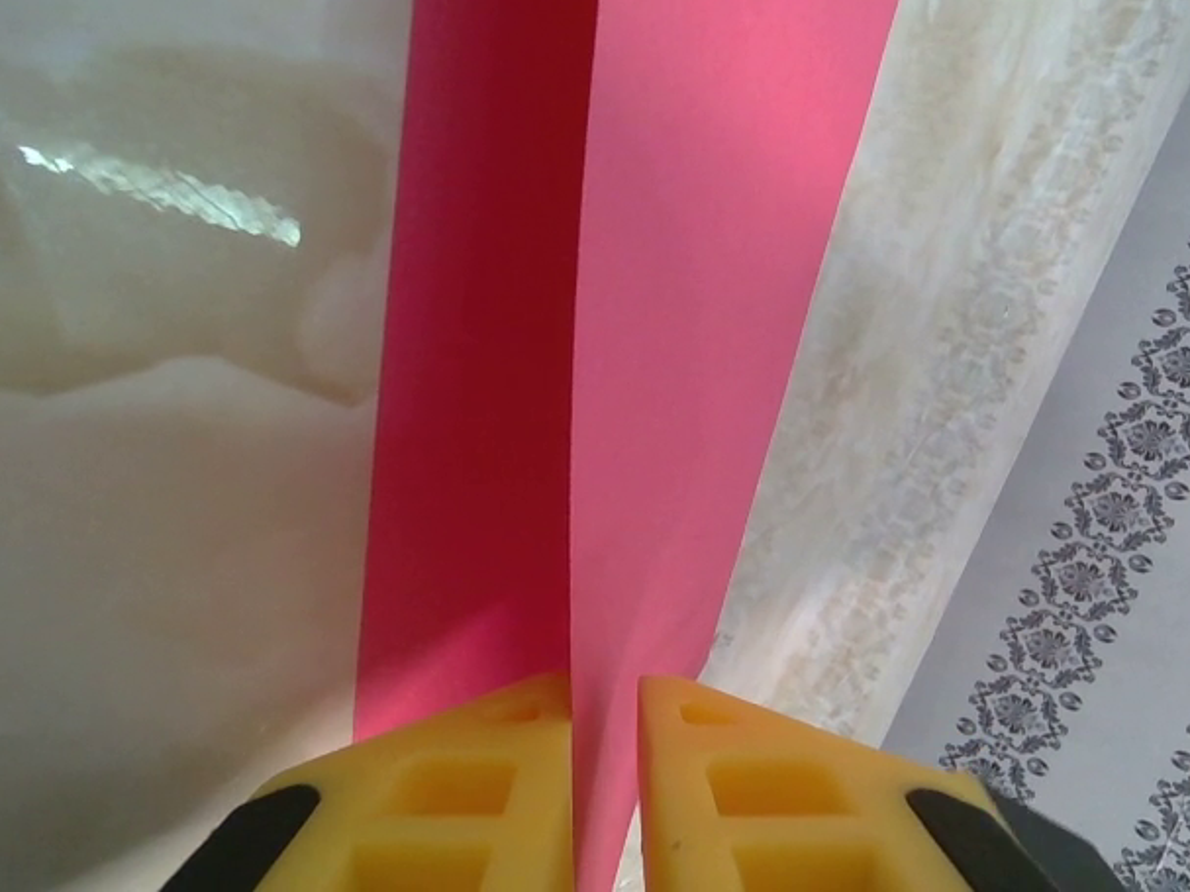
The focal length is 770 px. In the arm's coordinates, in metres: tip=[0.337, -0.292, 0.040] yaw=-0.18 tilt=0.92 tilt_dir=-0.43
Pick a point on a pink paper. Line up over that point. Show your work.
Pink paper: at (740, 57)
Where the gripper would land: (523, 646)
Error right in the picture ≈ 0.050 m
Error up in the picture ≈ 0.062 m
Picture right, in the arm's axes = (cos(yaw), sin(yaw)) = (cos(-0.18), sin(-0.18)) = (0.984, -0.179)
Picture up, in the arm's axes = (-sin(yaw), cos(yaw)) = (0.179, 0.984)
Move = error right × picture right + error up × picture up = 0.050 × (0.984, -0.179) + 0.062 × (0.179, 0.984) = (0.060, 0.052) m
New position = tip + move = (0.337, -0.292) + (0.060, 0.052) = (0.397, -0.240) m
Distance to move = √(0.060² + 0.052²) = 0.079 m
Already lined up (within 0.02 m)? 0.079 ≥ 0.02, so no
